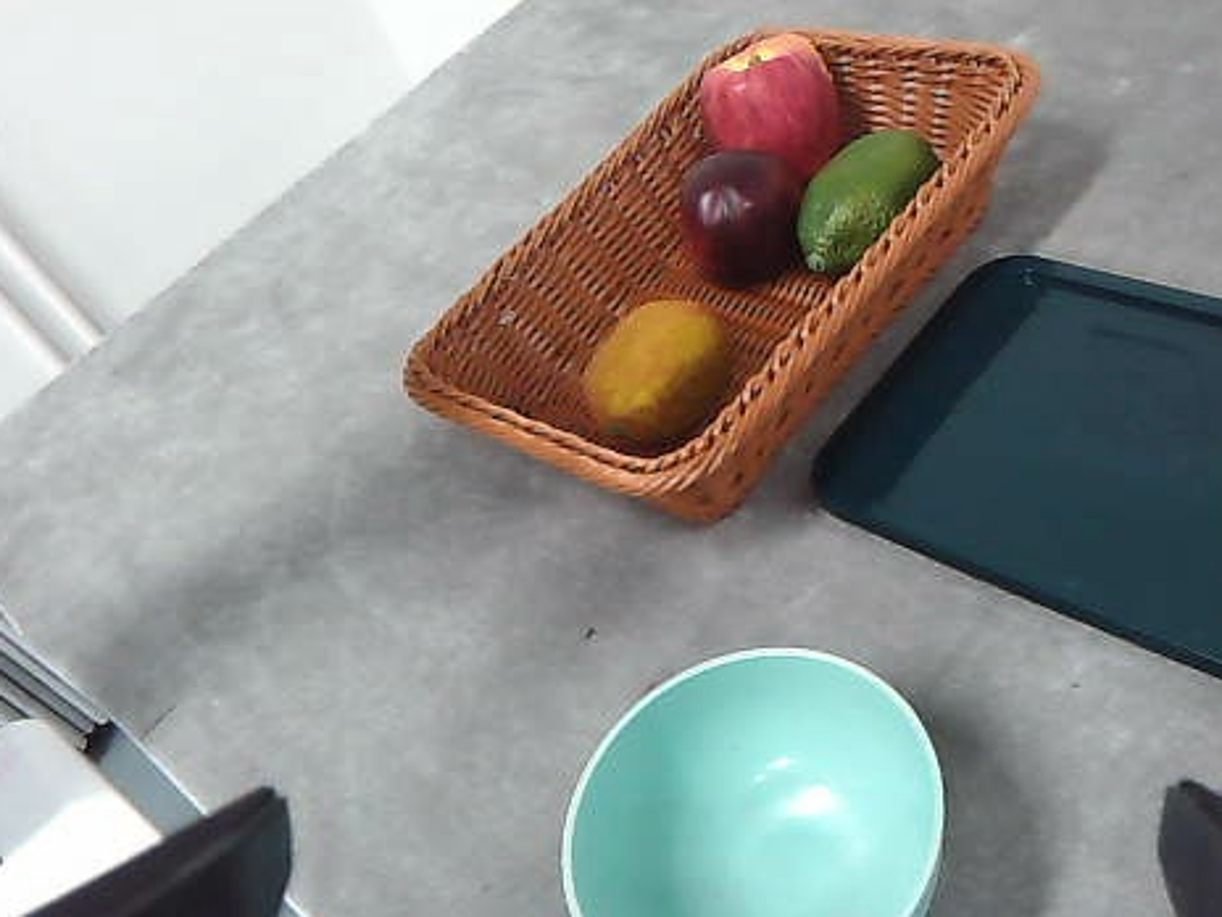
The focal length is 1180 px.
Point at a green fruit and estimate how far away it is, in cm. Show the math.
Position in the image: (867, 196)
Edges: (800, 258), (913, 133)
Size in the image = √((913 - 800)² + (258 - 133)²) = 169 px
Physical size ≈ 7.6 cm
Depth = focal length × physical size / size in the image = 1180 × 7.6 / 169 = 53.1 cm
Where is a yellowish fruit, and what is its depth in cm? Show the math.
Position in the image: (659, 370)
Edges: (601, 430), (714, 316)
Size in the image = √((714 - 601)² + (430 - 316)²) = 161 px
Physical size ≈ 7.3 cm
Depth = focal length × physical size / size in the image = 1180 × 7.3 / 161 = 53.5 cm
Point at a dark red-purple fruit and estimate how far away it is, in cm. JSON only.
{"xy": [741, 212], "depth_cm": 55.4}
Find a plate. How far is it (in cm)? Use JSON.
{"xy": [1204, 486], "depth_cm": 44.7}
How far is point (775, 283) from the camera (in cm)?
58.8
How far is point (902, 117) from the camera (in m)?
0.600
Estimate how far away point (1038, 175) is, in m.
0.598
